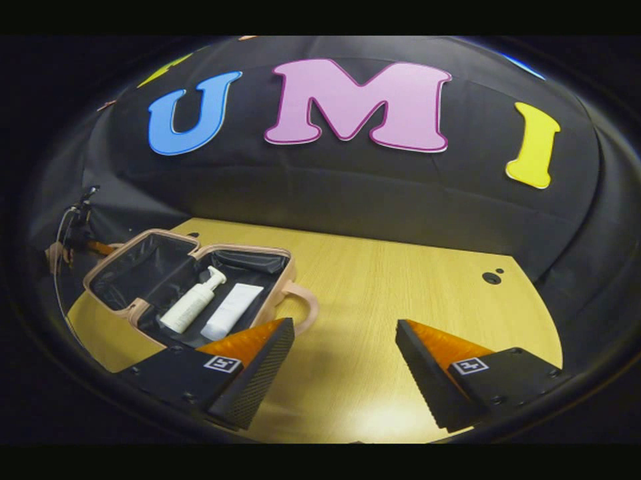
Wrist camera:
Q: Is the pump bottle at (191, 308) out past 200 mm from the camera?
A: yep
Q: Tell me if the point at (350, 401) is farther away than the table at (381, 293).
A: nope
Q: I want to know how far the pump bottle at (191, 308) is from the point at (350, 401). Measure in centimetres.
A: ~28.9 cm
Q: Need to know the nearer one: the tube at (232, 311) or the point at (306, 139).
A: the tube at (232, 311)
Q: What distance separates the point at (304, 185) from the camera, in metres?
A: ~0.456 m
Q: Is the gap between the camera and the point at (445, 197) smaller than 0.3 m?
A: nope
